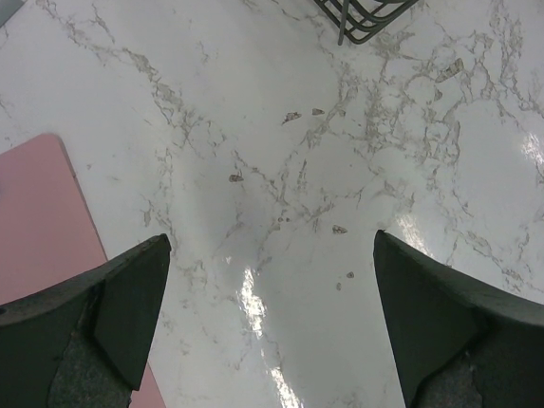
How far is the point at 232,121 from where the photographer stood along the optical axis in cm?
28.3

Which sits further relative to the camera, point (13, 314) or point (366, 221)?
point (366, 221)

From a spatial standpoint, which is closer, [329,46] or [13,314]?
[13,314]

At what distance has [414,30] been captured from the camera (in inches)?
11.12

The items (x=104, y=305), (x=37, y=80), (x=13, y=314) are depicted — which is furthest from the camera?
(x=37, y=80)

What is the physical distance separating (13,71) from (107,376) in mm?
295

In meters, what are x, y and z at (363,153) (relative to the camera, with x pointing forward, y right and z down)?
(0.278, 0.068, -0.038)

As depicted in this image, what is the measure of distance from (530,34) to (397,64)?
0.345 ft

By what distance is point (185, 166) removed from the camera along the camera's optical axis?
0.28m

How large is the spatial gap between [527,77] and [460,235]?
132mm

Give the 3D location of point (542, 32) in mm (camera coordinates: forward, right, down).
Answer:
(279, 208, -132)

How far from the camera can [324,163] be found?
278 mm

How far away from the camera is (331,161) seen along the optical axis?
0.28m

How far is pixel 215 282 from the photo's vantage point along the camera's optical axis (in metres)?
0.28

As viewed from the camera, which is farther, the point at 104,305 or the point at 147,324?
the point at 147,324

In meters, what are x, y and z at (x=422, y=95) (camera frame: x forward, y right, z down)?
(0.279, 0.114, -0.083)

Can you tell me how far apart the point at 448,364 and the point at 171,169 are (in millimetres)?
237

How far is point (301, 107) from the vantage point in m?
0.28

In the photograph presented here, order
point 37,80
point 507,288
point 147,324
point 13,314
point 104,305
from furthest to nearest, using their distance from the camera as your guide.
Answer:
point 37,80
point 507,288
point 147,324
point 104,305
point 13,314

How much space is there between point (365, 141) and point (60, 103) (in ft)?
0.78

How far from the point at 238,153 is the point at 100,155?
0.351 ft

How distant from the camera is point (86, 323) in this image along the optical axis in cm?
8.5

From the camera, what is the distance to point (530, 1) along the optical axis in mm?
281
